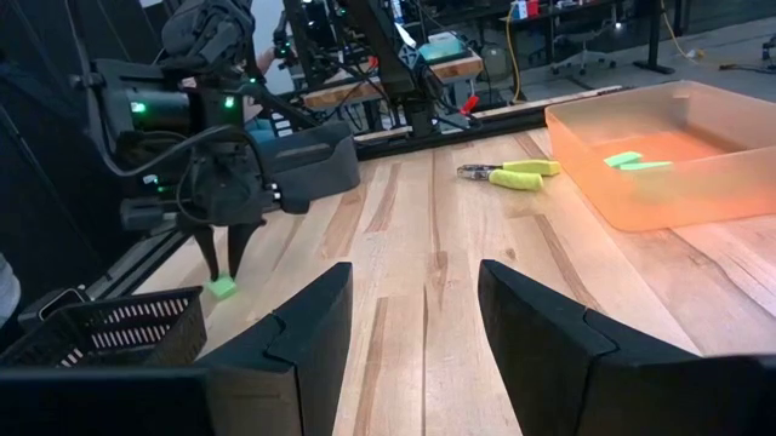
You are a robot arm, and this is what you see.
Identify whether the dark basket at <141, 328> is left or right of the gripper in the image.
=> left
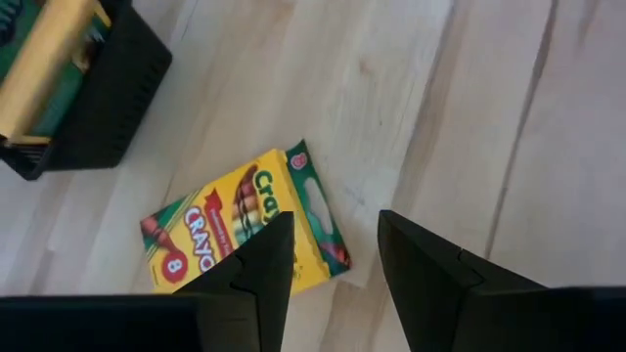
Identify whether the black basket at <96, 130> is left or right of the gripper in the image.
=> left
